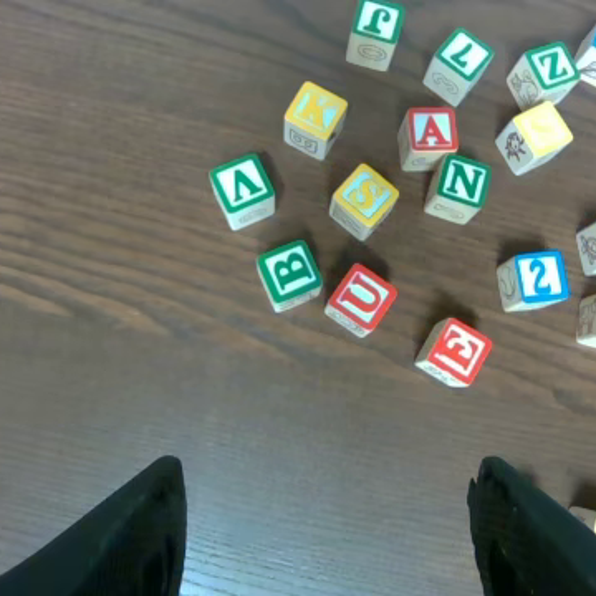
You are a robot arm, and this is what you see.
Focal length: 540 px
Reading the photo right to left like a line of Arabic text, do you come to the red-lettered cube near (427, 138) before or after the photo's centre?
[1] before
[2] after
[1] before
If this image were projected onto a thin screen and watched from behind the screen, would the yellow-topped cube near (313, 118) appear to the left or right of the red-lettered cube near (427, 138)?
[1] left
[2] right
[2] right
